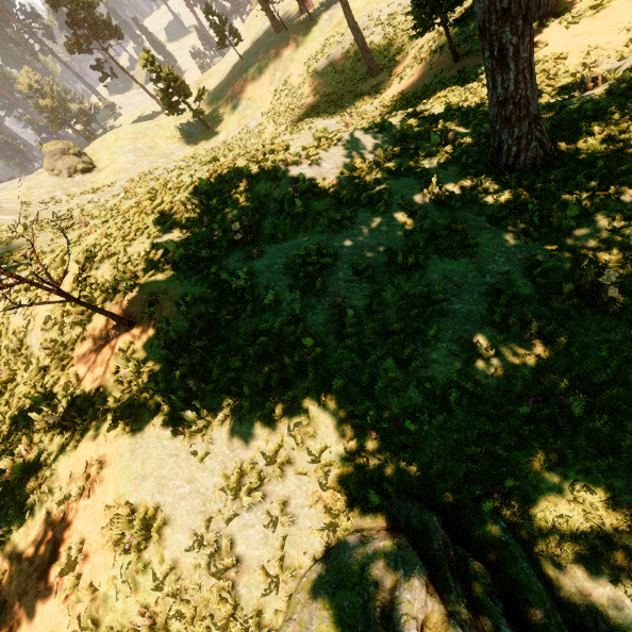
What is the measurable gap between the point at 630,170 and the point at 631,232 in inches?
64.6

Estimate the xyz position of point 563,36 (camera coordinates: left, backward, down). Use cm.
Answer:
(-926, -1268, -1047)

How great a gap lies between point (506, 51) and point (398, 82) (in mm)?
19842

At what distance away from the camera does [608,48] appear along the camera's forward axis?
36.8ft

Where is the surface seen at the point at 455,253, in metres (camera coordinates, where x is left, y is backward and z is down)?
(-2.99, -7.27, -1.34)

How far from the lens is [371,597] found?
401 centimetres

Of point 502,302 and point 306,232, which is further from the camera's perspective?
point 306,232

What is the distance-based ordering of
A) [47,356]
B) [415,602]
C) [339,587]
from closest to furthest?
[415,602] → [339,587] → [47,356]

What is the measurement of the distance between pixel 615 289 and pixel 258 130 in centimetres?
3381

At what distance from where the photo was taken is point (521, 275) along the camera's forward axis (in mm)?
6864

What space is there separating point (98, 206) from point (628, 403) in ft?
101

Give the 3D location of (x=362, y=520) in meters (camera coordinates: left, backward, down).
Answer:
(-0.70, -5.21, 3.11)

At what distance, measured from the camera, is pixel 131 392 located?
24.6ft

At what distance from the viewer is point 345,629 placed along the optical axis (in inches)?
151

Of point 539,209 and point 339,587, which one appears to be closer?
point 339,587

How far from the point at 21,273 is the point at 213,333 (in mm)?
12423

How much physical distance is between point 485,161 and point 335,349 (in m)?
6.72

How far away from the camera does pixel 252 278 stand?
757 cm

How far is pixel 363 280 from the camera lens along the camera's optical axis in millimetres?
7362

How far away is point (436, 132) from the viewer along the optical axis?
11.2 meters

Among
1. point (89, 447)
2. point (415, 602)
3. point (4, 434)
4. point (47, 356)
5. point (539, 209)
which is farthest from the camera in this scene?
point (47, 356)

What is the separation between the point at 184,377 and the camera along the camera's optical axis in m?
7.21

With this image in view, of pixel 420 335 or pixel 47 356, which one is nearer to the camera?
pixel 420 335
